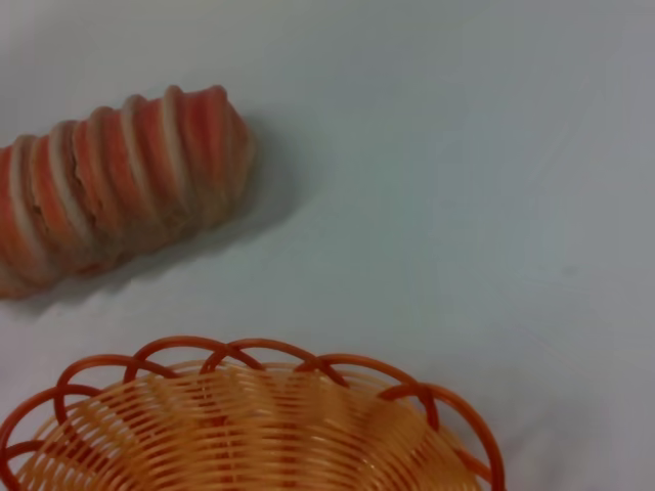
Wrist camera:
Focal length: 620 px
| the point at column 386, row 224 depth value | 10.1 inches |
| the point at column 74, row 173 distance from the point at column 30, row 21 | 5.2 inches |
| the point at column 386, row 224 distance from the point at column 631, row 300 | 3.8 inches |
